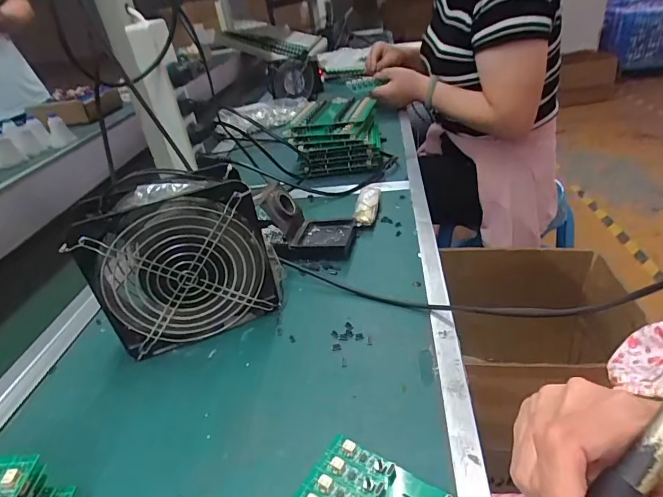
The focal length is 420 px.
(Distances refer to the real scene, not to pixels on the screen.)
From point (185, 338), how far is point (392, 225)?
288mm

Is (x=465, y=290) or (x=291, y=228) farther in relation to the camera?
(x=465, y=290)

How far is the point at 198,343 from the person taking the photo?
1.364 feet

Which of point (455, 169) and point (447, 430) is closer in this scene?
point (447, 430)

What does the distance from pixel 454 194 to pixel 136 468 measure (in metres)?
0.953

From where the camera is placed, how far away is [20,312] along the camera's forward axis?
0.607 m

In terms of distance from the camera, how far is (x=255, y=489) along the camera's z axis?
0.939ft

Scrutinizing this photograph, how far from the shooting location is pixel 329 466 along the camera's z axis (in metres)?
0.289

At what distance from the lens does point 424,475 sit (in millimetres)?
275

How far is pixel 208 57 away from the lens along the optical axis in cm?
215.0

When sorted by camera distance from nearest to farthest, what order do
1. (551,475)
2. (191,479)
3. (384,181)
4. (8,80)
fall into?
(551,475)
(191,479)
(384,181)
(8,80)

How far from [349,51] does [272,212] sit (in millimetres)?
1262

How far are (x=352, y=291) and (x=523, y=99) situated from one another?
0.790 metres

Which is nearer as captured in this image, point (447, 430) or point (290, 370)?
point (447, 430)

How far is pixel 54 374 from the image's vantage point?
1.342 ft

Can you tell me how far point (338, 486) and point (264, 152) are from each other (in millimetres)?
543

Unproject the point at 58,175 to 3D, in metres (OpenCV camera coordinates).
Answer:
(-0.426, -0.114, 0.660)

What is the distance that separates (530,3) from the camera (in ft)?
2.487

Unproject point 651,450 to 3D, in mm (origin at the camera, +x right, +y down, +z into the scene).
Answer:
(127, 80, 167)

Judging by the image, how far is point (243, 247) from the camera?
0.389 m

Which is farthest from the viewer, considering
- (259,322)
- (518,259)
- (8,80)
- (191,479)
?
(8,80)

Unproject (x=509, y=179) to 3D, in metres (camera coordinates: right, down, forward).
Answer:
(0.439, -0.171, 1.042)

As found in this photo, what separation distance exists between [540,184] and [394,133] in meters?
0.455
